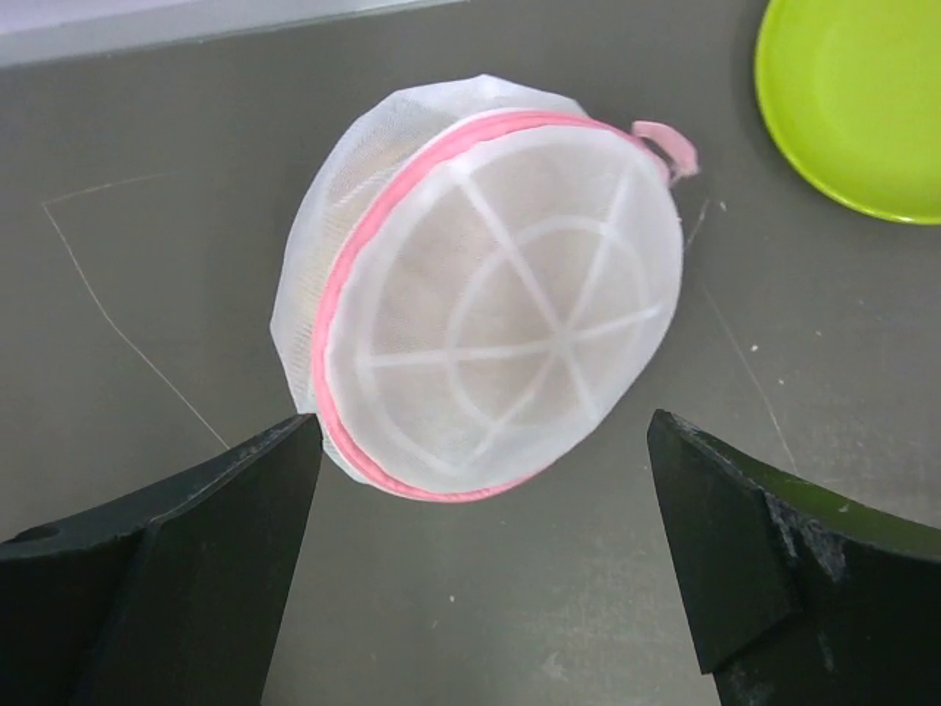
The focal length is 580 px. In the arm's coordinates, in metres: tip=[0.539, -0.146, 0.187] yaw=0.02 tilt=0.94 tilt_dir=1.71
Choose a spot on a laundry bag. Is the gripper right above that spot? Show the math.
Laundry bag: at (478, 290)
Spot straight below the gripper: (517, 414)
Error right in the image ≈ -0.010 m
Error up in the image ≈ 0.043 m
Image right, in the arm's axes = (cos(yaw), sin(yaw)) = (cos(0.02), sin(0.02)) = (1.000, 0.020)
Image up, in the arm's axes = (-sin(yaw), cos(yaw)) = (-0.020, 1.000)
Move = error right * image right + error up * image up = -0.010 * (1.000, 0.020) + 0.043 * (-0.020, 1.000) = (-0.011, 0.043) m
Target = tip + move = (0.539, -0.146) + (-0.011, 0.043) = (0.528, -0.103) m
Distance to move = sqrt((-0.011)^2 + 0.043^2) = 0.044 m
Lined up (within 0.02 m)? 0.044 >= 0.02, so no
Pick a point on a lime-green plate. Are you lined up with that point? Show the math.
Lime-green plate: at (847, 69)
Spot straight below the gripper: (517, 414)
Error right in the image ≈ 0.149 m
Error up in the image ≈ 0.158 m
Image right, in the arm's axes = (cos(yaw), sin(yaw)) = (cos(0.02), sin(0.02)) = (1.000, 0.020)
Image up, in the arm's axes = (-sin(yaw), cos(yaw)) = (-0.020, 1.000)
Move = error right * image right + error up * image up = 0.149 * (1.000, 0.020) + 0.158 * (-0.020, 1.000) = (0.146, 0.161) m
Target = tip + move = (0.539, -0.146) + (0.146, 0.161) = (0.685, 0.015) m
Distance to move = sqrt(0.146^2 + 0.161^2) = 0.217 m
Lined up (within 0.02 m)? 0.217 >= 0.02, so no
